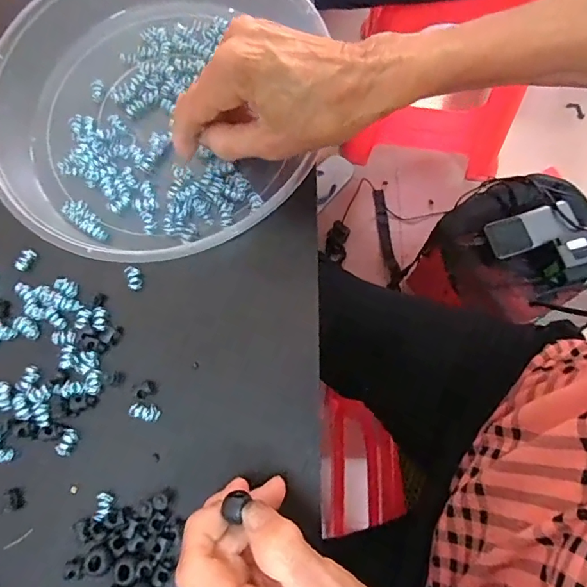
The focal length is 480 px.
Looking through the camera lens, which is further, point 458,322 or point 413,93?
point 458,322

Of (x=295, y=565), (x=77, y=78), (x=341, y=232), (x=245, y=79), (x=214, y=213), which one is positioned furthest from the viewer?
(x=341, y=232)

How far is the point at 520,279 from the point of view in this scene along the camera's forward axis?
71.4 cm

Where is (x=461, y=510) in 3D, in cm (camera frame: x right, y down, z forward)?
(13.0, 16.7, 37.9)

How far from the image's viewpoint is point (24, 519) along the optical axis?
0.286m

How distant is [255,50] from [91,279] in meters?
0.179

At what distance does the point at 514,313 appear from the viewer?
724 mm

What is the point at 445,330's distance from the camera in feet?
1.713

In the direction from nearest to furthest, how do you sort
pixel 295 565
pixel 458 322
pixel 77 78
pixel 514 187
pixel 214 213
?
pixel 295 565, pixel 214 213, pixel 77 78, pixel 458 322, pixel 514 187

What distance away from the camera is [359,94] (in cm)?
24.4

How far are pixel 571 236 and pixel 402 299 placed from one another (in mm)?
299

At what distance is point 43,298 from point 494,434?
1.143 ft

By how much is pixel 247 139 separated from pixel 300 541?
0.209 meters

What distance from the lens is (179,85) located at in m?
0.339

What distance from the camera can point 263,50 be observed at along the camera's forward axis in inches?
9.52

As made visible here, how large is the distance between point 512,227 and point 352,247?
0.491m

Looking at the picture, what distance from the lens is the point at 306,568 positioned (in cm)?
21.9

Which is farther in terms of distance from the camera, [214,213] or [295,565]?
[214,213]

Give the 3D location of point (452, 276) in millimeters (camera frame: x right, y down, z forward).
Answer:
(246, -27, 742)

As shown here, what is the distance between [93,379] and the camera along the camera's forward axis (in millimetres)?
296

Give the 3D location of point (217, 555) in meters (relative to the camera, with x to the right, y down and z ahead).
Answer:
(-0.036, 0.124, 0.235)

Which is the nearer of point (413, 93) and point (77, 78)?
point (413, 93)

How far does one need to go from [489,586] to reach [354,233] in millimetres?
881
